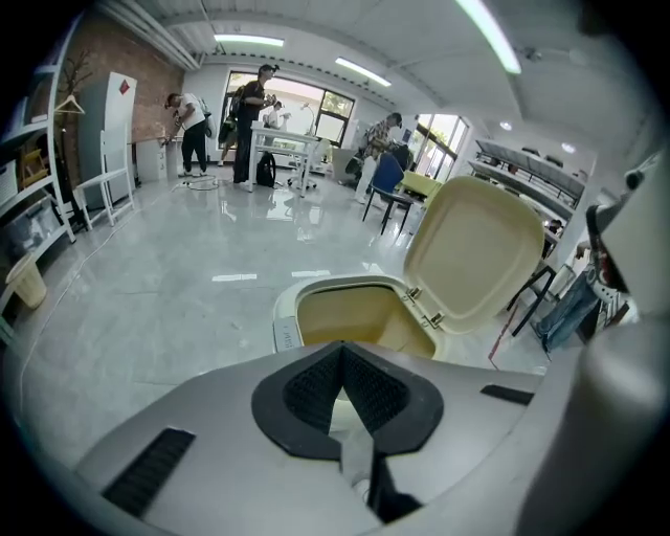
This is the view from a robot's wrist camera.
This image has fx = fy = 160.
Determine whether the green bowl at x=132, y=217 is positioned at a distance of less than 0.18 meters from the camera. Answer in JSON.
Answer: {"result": null}
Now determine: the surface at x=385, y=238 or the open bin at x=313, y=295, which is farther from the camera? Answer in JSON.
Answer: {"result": "surface at x=385, y=238"}
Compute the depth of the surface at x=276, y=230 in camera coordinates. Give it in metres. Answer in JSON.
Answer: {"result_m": 1.17}
